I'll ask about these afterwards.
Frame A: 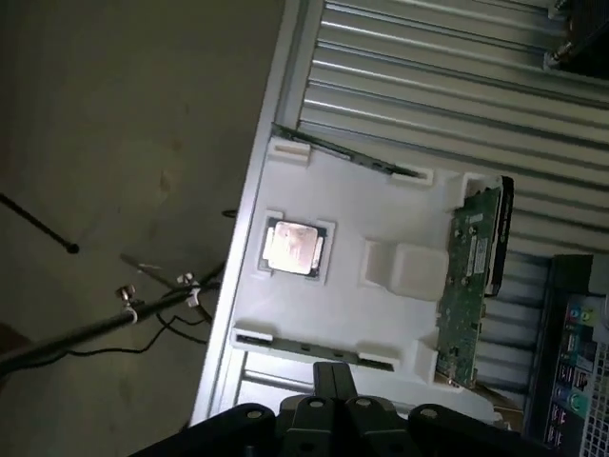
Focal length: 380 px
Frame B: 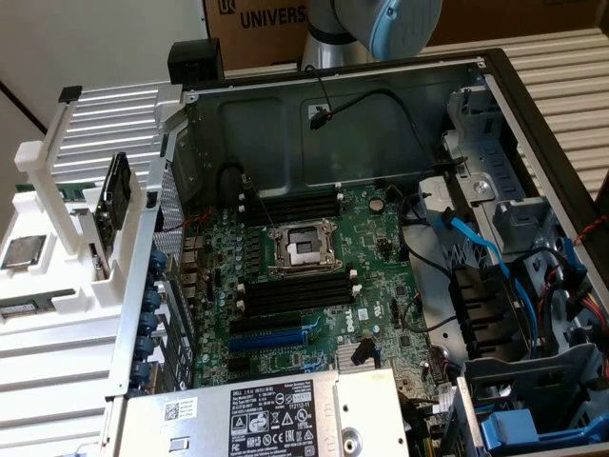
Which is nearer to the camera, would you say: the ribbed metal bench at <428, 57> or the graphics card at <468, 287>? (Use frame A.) graphics card
